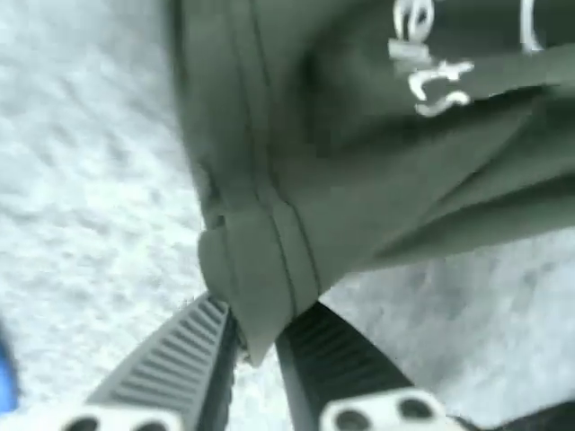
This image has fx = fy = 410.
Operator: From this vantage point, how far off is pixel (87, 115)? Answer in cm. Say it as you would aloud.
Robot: thirteen centimetres
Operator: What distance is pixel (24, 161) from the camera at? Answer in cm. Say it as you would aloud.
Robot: thirteen centimetres
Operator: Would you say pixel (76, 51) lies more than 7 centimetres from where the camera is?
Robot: yes
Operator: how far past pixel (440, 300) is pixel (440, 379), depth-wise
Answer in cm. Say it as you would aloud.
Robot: five centimetres
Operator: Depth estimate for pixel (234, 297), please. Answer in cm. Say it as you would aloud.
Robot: eleven centimetres
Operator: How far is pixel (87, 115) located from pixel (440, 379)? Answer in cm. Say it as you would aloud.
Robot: twenty-four centimetres
